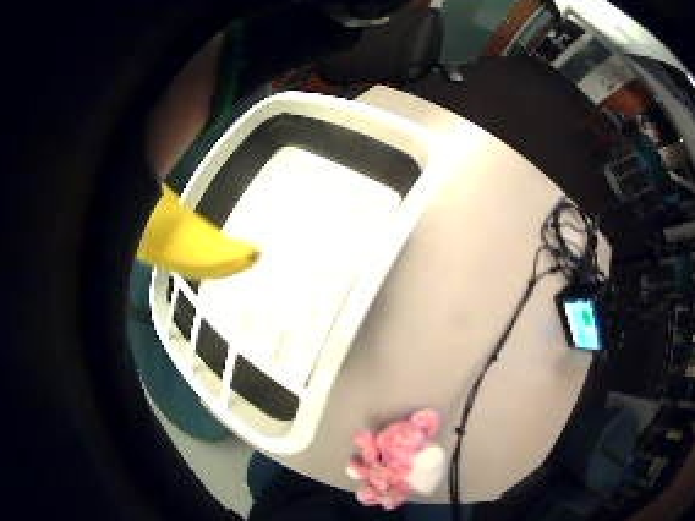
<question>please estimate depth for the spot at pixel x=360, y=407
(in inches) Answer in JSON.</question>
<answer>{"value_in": 8.8}</answer>
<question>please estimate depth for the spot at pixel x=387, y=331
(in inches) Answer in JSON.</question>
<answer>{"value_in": 9.5}</answer>
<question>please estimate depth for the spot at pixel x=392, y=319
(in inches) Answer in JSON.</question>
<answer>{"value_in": 9.7}</answer>
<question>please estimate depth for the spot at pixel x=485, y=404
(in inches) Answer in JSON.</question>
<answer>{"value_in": 7.6}</answer>
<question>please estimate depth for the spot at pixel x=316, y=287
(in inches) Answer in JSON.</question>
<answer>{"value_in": 8.4}</answer>
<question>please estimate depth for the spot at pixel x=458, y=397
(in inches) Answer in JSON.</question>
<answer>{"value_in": 7.6}</answer>
